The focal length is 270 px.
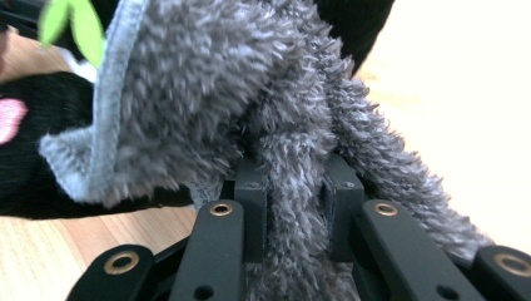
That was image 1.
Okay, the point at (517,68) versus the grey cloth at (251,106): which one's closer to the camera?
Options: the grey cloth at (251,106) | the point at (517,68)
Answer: the grey cloth at (251,106)
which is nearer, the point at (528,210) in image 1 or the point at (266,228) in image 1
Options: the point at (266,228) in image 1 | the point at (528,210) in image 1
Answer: the point at (266,228) in image 1
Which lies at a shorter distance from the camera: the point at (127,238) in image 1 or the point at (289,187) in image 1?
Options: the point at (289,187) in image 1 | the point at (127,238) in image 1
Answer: the point at (289,187) in image 1
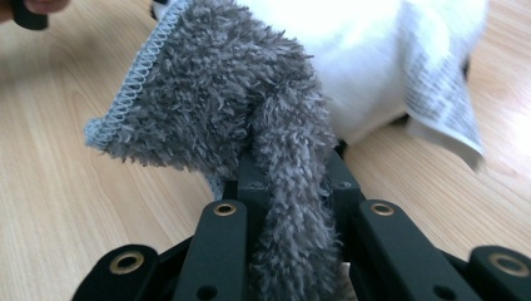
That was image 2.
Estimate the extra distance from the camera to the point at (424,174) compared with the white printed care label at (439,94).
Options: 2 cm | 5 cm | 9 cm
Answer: 9 cm
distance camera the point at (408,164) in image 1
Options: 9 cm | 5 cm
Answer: 9 cm
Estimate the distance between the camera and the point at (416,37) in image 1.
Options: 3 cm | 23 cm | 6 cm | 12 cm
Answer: 23 cm
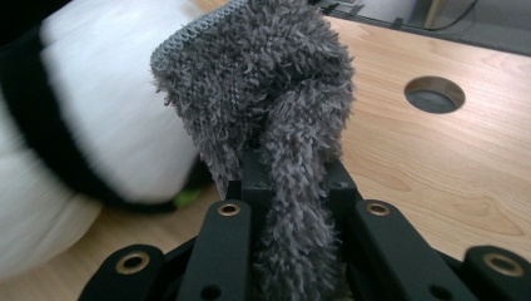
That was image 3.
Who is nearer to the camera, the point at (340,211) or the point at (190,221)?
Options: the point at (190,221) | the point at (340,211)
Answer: the point at (340,211)
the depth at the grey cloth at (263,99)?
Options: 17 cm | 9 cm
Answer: 9 cm
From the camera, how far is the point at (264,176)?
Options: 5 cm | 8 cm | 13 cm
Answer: 8 cm
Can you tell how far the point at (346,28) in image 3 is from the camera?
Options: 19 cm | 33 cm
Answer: 33 cm
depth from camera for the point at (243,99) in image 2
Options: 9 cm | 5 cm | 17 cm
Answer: 9 cm
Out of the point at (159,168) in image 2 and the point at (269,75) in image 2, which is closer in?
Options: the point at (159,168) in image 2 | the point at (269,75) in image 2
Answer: the point at (269,75) in image 2
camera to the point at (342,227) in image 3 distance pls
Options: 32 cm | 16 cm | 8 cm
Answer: 8 cm
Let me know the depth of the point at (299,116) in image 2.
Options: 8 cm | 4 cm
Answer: 8 cm
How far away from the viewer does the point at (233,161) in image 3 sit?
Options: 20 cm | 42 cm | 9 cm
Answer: 9 cm
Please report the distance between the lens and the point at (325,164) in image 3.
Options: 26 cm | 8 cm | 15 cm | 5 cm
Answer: 8 cm
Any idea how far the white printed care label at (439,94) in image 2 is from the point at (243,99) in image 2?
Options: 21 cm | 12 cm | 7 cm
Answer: 7 cm
